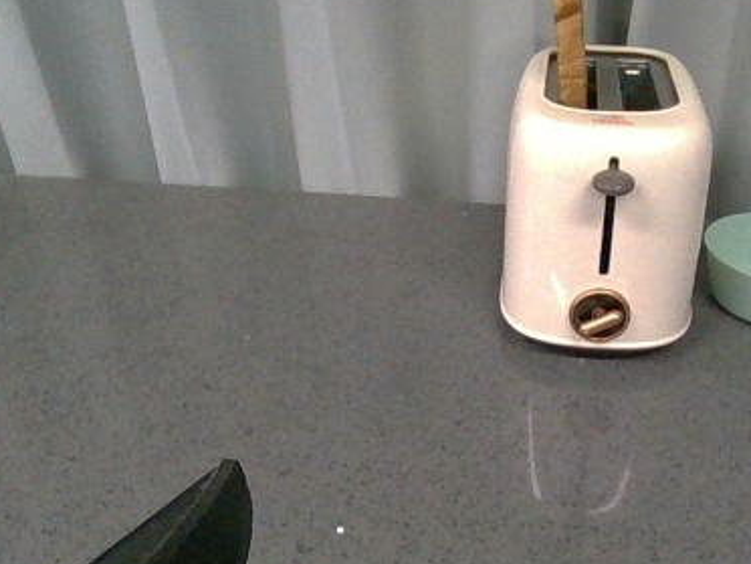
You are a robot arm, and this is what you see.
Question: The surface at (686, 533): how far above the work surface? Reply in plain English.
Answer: It's 0.0 cm up.

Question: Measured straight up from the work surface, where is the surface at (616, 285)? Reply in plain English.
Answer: Its height is 6.7 cm.

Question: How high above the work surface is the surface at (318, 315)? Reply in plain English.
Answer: Its height is 0.0 cm.

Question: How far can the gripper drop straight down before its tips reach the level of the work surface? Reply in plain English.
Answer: I'd estimate 24.1 cm.

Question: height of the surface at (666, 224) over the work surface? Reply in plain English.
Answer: Its height is 10.8 cm.

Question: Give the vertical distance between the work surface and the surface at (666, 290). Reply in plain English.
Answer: Its height is 6.0 cm.

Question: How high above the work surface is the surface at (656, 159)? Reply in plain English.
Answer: Its height is 14.9 cm.

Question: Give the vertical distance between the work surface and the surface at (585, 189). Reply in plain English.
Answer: It's 13.0 cm up.

